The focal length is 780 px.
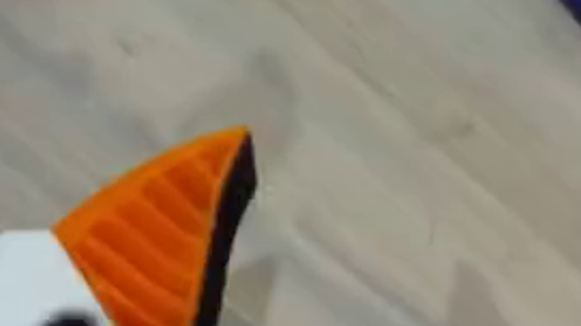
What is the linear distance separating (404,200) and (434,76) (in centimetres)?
7.9

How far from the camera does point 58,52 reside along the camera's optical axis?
1.474 ft

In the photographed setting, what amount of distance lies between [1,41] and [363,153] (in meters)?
0.204

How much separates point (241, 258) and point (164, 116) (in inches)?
3.51

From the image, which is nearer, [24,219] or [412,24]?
[24,219]

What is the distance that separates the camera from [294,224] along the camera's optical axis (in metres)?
0.449

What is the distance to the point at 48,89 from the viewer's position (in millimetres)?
446

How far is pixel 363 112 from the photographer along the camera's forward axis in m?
0.462

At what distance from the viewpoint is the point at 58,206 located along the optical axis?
43.8 centimetres

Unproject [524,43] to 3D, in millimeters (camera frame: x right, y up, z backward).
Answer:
(148, 76, -480)

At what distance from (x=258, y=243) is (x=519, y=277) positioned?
0.156 metres

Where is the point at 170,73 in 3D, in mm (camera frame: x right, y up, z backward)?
(-66, 50, -454)

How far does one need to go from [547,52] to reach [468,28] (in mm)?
55

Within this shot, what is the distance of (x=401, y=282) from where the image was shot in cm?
45.0

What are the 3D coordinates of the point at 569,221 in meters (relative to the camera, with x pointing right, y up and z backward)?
(0.171, -0.037, -0.466)

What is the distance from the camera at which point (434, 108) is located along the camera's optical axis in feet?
1.533

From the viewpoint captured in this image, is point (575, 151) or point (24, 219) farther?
point (575, 151)

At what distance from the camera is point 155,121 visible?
44.9cm

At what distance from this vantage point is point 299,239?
448mm

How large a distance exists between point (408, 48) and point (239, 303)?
179 millimetres
